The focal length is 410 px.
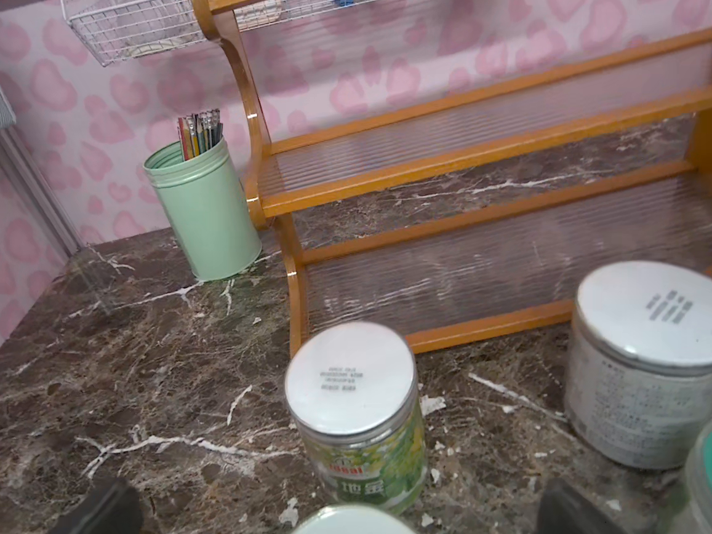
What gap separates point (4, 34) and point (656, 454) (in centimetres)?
85.3

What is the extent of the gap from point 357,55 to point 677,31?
0.494 m

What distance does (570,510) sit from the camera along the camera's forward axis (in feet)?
0.284

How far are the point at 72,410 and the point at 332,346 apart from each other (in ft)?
1.079

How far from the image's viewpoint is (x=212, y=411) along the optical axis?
1.262 feet

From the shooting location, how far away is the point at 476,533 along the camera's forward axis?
270 mm

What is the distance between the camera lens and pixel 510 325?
36.8 centimetres

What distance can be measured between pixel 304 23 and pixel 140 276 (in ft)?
1.380

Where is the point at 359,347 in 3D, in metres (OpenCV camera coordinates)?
(0.001, 0.050, 0.275)

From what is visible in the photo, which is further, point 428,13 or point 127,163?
point 127,163

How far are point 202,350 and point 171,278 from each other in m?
0.175

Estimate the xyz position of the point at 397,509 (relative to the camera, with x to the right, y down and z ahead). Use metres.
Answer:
(0.027, 0.150, 0.276)

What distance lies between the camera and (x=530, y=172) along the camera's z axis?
60.7cm

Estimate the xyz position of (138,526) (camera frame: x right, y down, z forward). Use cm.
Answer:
(-5.0, 5.6, 9.3)

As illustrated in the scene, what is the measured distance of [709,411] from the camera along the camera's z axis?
0.249 metres

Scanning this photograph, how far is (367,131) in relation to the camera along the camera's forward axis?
0.412m

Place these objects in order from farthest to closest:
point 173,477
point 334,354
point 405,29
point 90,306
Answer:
point 405,29, point 90,306, point 173,477, point 334,354

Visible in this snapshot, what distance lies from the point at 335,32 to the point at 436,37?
5.98 inches

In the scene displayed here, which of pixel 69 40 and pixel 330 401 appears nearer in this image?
pixel 330 401

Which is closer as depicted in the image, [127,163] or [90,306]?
[90,306]

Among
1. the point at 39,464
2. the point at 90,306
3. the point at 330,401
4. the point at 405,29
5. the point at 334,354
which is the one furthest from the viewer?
the point at 405,29

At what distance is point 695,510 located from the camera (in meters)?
0.201

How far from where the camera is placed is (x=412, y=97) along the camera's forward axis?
660mm
